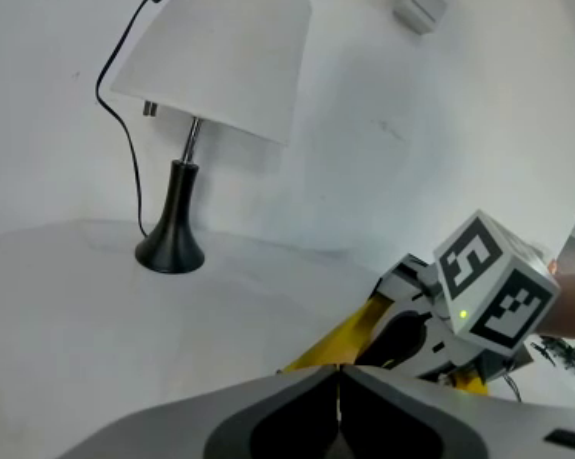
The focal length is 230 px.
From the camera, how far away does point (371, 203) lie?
515mm

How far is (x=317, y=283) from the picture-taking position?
400mm

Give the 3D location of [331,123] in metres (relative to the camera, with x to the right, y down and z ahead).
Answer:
(0.078, -0.207, 0.428)

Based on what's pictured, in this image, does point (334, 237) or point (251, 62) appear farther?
point (334, 237)

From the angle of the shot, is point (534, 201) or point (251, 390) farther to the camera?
point (534, 201)

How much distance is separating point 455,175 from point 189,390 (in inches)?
28.48

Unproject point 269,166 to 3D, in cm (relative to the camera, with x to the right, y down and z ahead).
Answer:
(-3.5, -11.8, 43.9)

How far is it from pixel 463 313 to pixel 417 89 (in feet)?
1.677

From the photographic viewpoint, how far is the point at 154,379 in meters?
0.164

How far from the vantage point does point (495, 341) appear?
106mm

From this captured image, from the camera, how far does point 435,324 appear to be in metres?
0.164

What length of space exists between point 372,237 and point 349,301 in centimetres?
23.8

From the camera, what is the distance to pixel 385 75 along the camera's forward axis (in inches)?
15.93

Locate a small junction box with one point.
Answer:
[420,9]

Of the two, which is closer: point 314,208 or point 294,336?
point 294,336

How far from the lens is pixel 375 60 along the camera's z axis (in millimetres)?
389

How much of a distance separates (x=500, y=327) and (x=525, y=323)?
0.074ft

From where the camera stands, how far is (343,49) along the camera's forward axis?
0.374 meters
